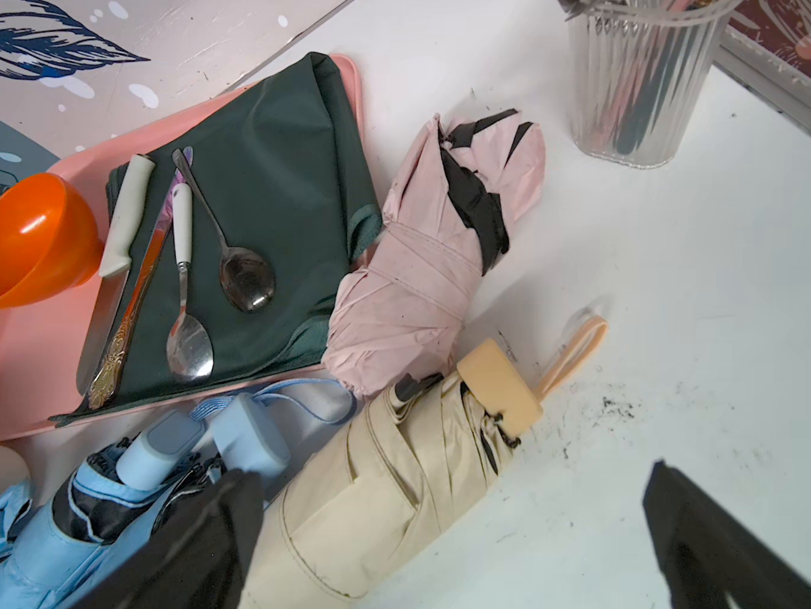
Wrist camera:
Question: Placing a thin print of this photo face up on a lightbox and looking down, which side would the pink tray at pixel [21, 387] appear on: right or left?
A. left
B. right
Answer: A

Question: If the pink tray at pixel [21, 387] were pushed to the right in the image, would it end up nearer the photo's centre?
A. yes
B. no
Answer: A

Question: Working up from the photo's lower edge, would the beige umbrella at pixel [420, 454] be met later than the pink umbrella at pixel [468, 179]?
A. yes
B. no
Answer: B

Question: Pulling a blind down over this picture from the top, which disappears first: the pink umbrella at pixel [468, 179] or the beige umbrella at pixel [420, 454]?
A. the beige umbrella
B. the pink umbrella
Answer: B

